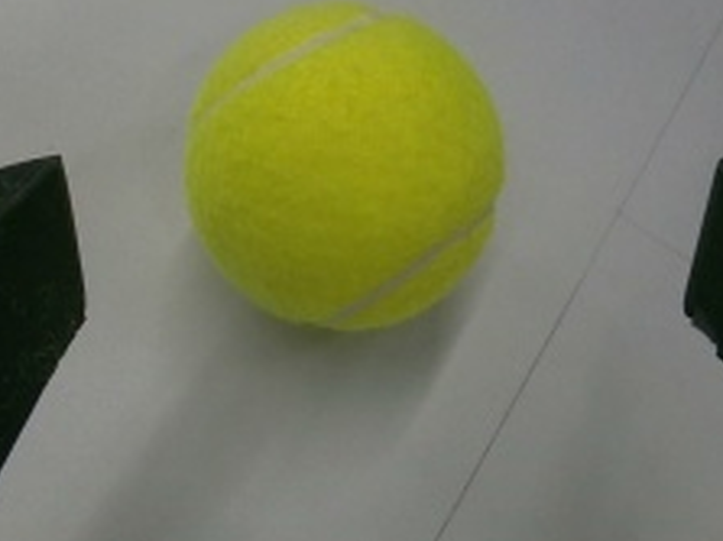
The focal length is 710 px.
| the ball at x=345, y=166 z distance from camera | 11.6 cm |
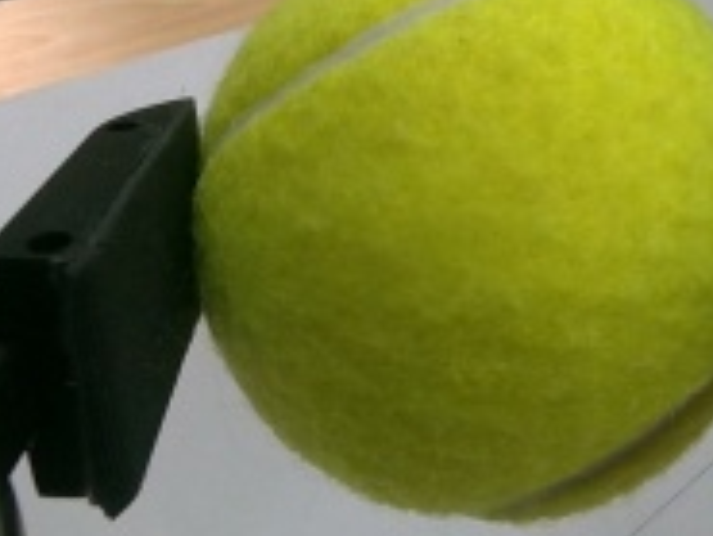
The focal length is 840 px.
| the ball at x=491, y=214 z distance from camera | 7.7 cm |
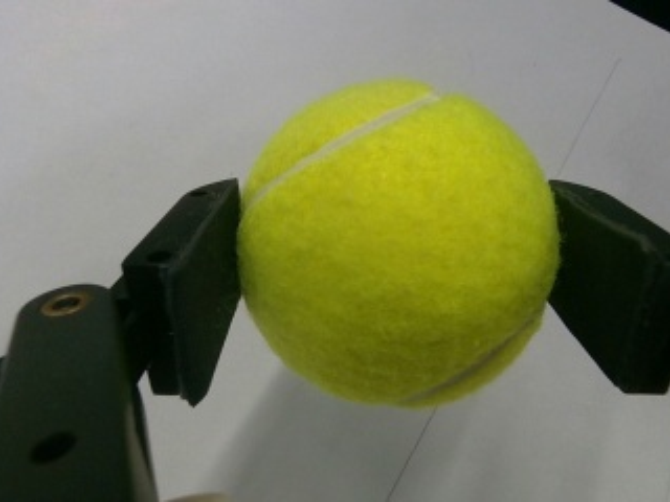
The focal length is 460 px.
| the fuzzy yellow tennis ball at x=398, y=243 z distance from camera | 7.8 cm |
